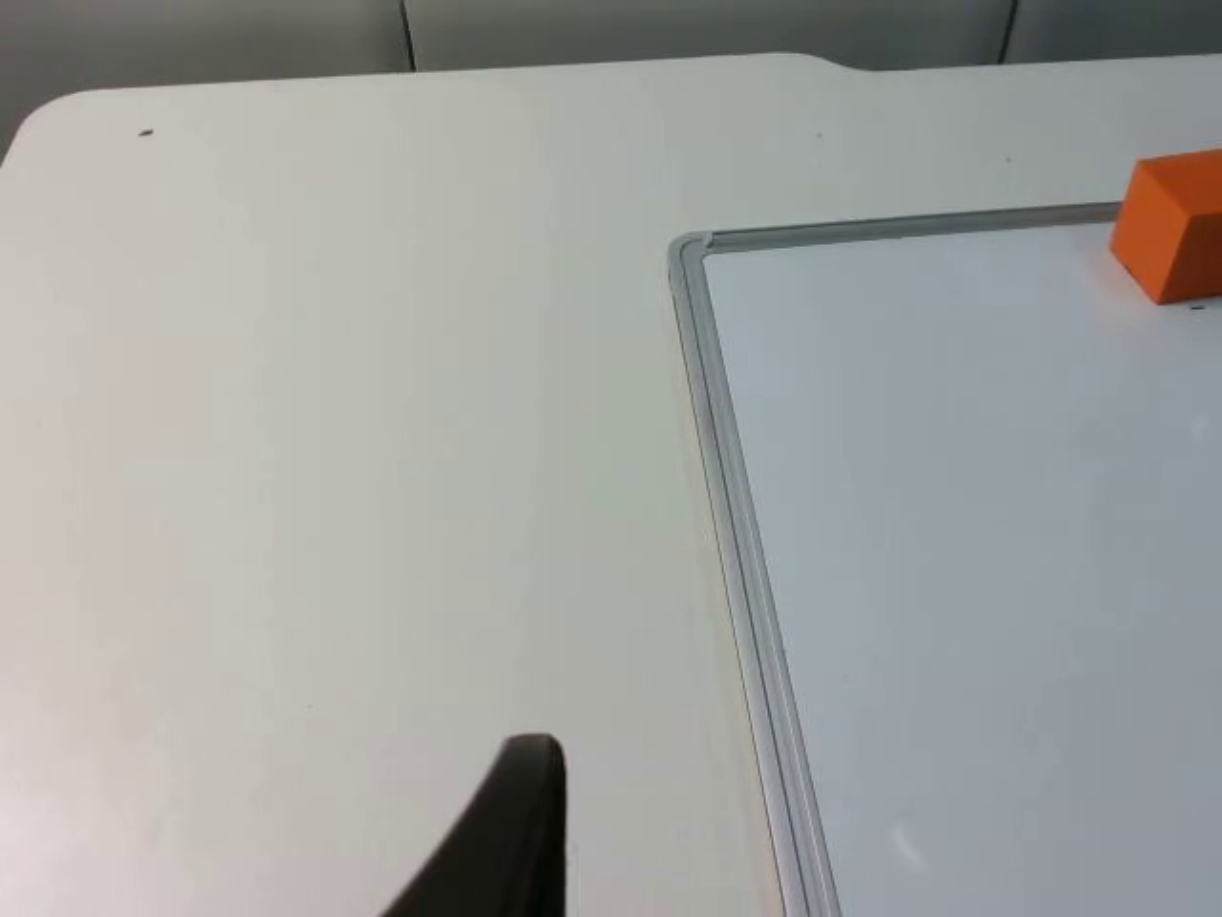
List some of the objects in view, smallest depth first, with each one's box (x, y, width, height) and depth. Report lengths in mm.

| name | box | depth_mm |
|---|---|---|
| white whiteboard | [705, 224, 517, 693] | 497 |
| orange block | [1111, 149, 111, 155] | 542 |

